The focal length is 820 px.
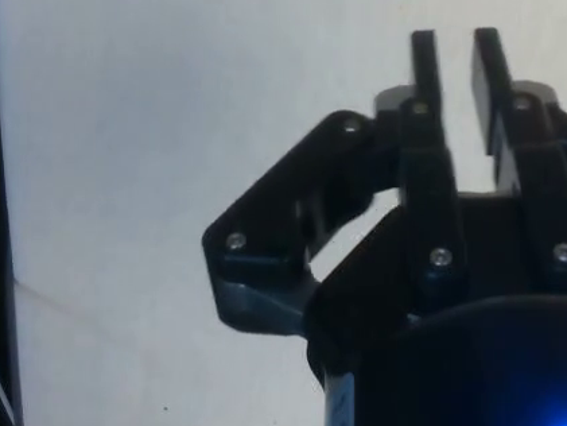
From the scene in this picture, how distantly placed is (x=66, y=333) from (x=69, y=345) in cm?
1.4

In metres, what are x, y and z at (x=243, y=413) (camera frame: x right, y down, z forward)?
(-0.032, 0.163, 0.677)

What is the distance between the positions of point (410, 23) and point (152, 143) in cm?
17.8

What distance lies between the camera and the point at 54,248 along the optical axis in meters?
0.583

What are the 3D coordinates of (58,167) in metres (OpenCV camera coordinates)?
(-0.143, -0.029, 0.536)

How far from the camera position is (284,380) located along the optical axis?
2.113 feet

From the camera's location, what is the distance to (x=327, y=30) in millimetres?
447

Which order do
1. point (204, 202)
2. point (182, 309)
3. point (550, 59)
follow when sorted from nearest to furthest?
point (550, 59) → point (204, 202) → point (182, 309)

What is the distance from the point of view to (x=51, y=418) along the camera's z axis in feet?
2.338

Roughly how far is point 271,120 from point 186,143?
0.189 ft

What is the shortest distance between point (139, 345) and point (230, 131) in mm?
219

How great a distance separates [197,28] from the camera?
0.458 meters

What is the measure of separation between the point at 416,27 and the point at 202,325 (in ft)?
0.942

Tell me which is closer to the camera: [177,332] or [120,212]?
[120,212]

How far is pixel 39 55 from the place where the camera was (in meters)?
0.484

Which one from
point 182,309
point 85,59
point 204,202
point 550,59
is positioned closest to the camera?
point 550,59

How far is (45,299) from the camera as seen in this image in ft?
2.028

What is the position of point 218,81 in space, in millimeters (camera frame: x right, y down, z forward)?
(-38, -76, 478)

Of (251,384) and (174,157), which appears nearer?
(174,157)

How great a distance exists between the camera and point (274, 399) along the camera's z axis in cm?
66.0

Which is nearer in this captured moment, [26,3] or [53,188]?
[26,3]

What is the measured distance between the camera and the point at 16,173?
544mm

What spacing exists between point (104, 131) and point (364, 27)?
0.579 feet
